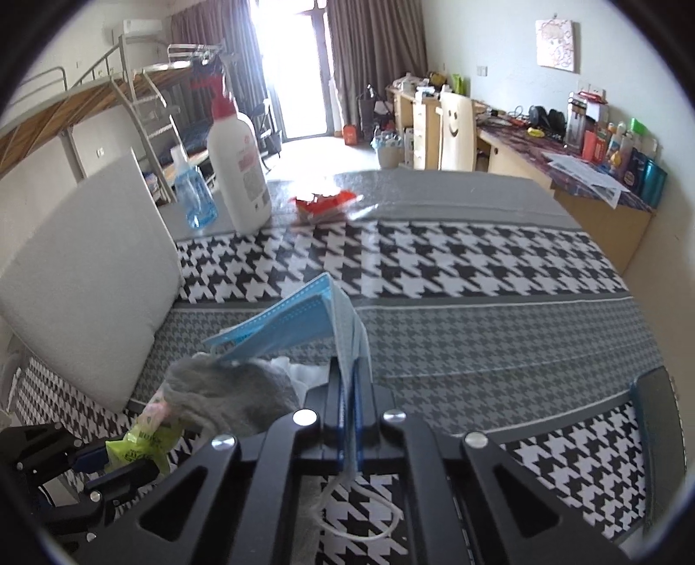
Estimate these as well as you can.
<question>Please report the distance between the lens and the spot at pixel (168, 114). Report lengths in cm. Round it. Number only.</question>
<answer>128</answer>
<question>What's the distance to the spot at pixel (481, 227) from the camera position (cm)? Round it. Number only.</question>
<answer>28</answer>
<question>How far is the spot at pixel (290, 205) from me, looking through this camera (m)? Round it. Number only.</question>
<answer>0.35</answer>
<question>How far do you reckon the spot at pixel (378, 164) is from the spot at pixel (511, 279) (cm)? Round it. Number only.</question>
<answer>247</answer>
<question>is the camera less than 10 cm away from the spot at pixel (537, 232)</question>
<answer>Nope</answer>
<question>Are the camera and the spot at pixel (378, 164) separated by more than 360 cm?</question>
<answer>Nope</answer>
